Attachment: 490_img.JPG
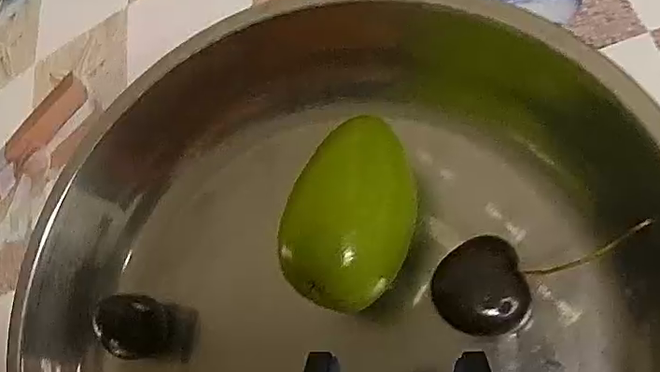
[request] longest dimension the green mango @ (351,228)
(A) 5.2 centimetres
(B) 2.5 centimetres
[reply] A
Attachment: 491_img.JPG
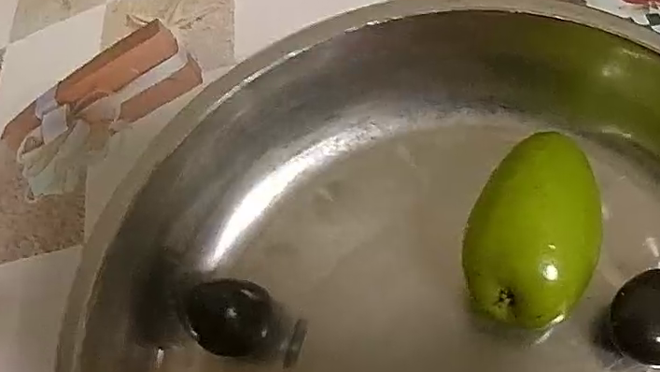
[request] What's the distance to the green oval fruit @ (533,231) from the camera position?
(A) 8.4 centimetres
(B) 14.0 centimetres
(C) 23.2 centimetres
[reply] B
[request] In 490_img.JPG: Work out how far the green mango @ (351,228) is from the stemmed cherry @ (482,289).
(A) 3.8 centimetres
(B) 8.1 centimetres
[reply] A
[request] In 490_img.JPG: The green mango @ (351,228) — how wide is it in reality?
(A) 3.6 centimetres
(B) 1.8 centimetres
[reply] A
